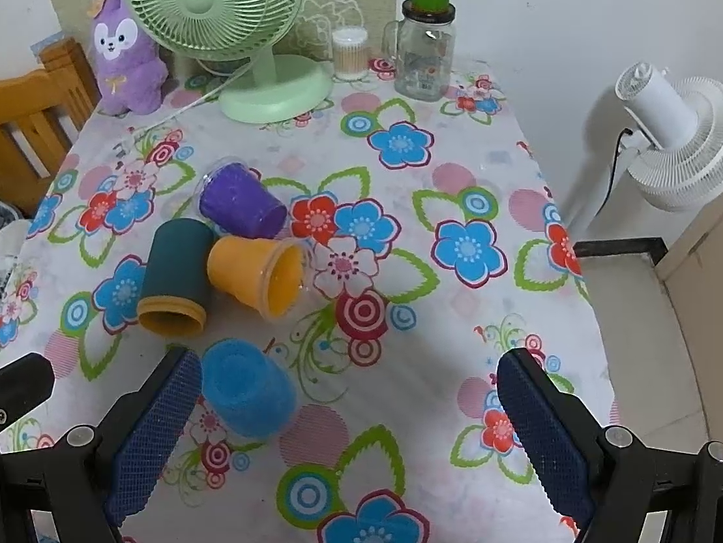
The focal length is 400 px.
Wiping the photo from its left edge toward its right edge, which gets reached sooner, the white fan at (677, 142) or the dark teal cup at (176, 276)?
Answer:
The dark teal cup.
Which object has less sideways clearance from the picture's right border, the blue cup at (246, 395) or the white fan at (677, 142)?
Answer:
The white fan.
If a depth cutoff kept only the closer of the blue cup at (246, 395) and the white fan at (677, 142), would the blue cup at (246, 395) be kept?
Answer:
Yes.
Suppose a depth sensor read the white fan at (677, 142) as exactly as far away as the dark teal cup at (176, 276), and the reading for the dark teal cup at (176, 276) was accurate. Was the reading for the white fan at (677, 142) too high or too low?
Answer:
Too low.
